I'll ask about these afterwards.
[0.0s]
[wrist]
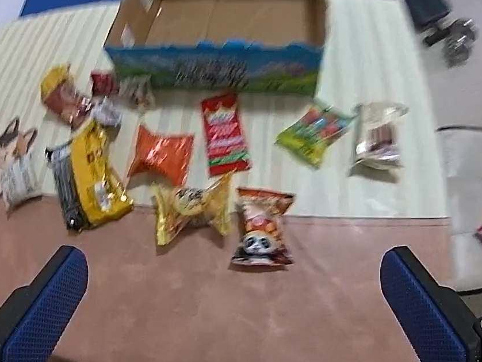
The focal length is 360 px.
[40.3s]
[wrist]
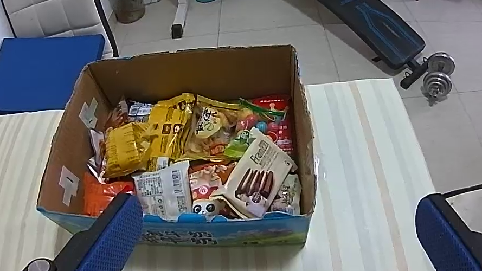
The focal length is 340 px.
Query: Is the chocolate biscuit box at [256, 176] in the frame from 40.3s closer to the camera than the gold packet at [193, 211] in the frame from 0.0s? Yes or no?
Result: Yes.
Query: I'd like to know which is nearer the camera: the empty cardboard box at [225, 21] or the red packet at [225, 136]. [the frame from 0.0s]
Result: The red packet.
